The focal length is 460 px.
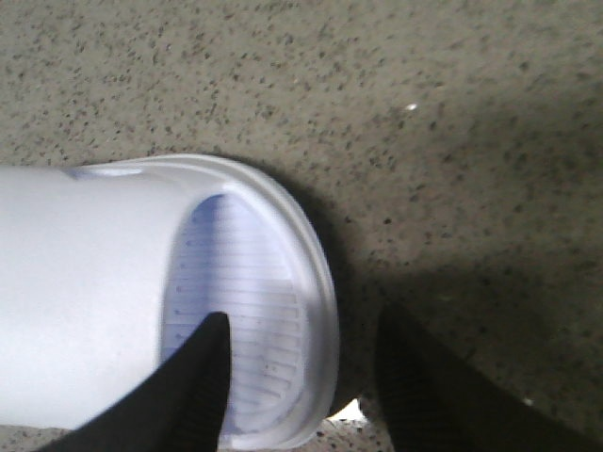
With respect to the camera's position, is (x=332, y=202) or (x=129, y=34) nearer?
(x=332, y=202)

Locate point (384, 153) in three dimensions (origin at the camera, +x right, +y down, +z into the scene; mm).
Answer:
(28, -22, 161)

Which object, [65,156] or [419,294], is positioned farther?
[65,156]

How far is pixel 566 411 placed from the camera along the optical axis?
0.129 m

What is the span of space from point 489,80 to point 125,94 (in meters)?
0.153

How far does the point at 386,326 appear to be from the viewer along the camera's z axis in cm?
10.3

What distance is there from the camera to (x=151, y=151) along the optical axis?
7.87 inches

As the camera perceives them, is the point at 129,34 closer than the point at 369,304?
No

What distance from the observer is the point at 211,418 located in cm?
9.0

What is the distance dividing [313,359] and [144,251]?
0.198 ft

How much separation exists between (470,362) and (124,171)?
0.431 ft

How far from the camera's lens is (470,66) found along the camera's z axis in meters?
0.155

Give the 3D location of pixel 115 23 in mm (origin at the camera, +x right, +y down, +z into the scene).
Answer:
(-90, -91, 220)

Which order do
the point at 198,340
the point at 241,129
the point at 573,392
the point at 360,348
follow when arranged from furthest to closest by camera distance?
1. the point at 241,129
2. the point at 360,348
3. the point at 573,392
4. the point at 198,340

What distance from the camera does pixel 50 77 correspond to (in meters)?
0.230

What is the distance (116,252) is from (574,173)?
0.140 meters

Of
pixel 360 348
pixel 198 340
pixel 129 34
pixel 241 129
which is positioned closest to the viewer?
pixel 198 340

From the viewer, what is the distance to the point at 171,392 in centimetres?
7.8

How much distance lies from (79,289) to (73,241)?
16mm

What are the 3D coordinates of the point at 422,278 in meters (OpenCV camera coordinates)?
(0.038, 0.020, 0.150)

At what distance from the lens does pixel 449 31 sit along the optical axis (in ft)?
0.522

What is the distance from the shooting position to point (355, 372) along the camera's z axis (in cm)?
15.4

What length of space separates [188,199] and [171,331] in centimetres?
4.2
